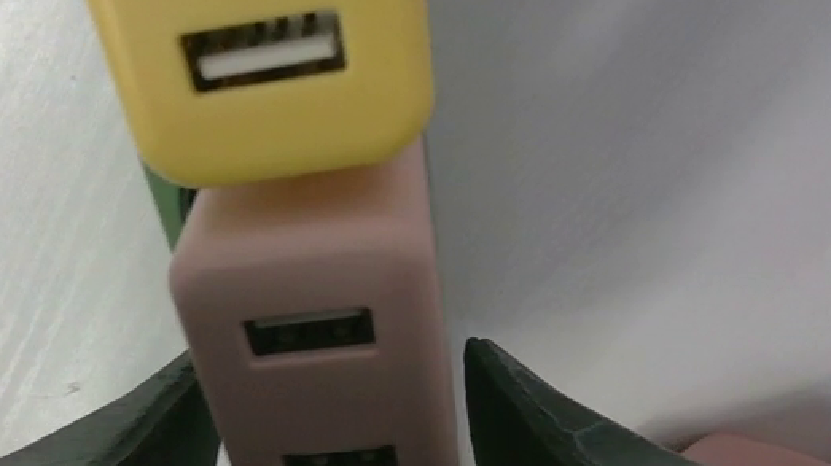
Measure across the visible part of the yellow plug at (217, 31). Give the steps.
Actual span: about 2.5 cm
Edge pixels: (102, 40), (425, 15)
Span in pixels = sqrt((425 - 102)^2 + (40 - 15)^2) = 324 px
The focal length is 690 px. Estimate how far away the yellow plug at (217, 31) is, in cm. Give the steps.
Depth = focal length * actual span / span in pixels = 690 * 2.5 / 324 = 5.3 cm
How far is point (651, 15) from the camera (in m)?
0.12
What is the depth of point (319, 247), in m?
0.06
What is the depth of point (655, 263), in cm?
15.0
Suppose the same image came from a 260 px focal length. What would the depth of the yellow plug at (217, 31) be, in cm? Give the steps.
Depth = focal length * actual span / span in pixels = 260 * 2.5 / 324 = 2.0 cm
